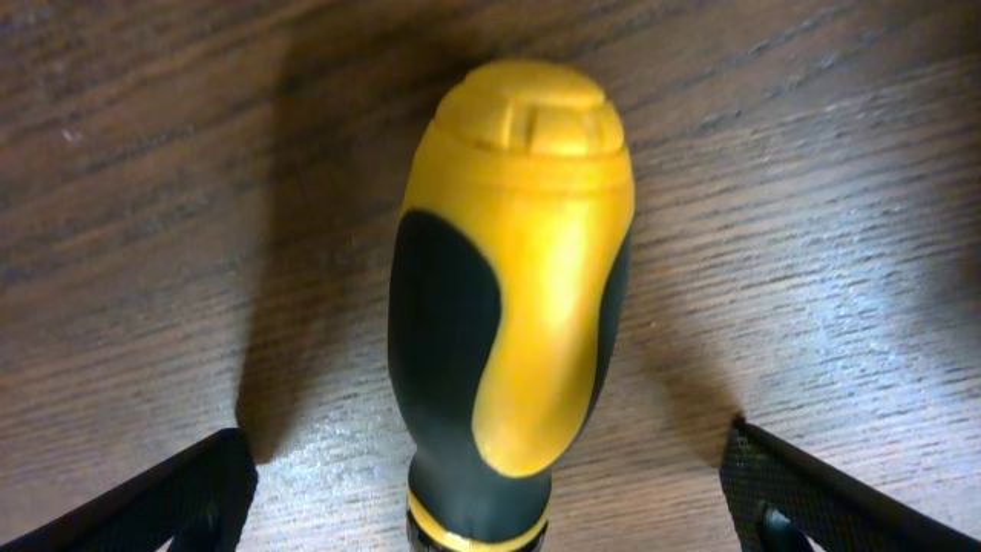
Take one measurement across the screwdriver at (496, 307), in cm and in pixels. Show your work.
Real size: about 2.7 cm
Endpoints: (390, 296), (619, 320)
Apparent size = sqrt((619 - 390)^2 + (320 - 296)^2) = 230 px
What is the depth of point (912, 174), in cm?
7.5
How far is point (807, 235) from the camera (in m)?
0.079
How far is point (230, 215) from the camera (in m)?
0.080
